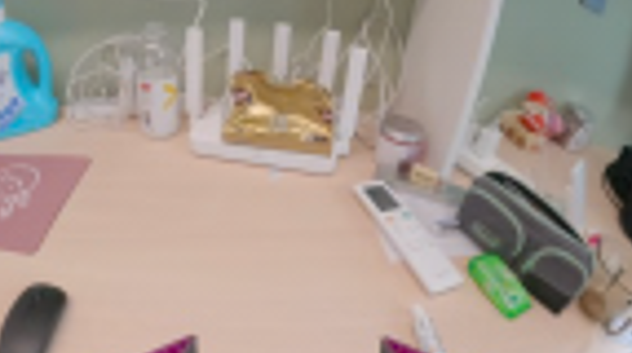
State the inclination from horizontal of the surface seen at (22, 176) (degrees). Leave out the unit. 0
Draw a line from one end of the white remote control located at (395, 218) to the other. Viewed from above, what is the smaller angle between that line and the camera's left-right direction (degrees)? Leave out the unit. 66
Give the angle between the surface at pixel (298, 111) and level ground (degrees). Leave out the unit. 65
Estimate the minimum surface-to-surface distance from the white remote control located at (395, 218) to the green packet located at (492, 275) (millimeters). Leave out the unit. 24
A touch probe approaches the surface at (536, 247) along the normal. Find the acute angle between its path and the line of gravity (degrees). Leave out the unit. 79
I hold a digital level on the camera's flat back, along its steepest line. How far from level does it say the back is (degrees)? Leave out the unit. 55
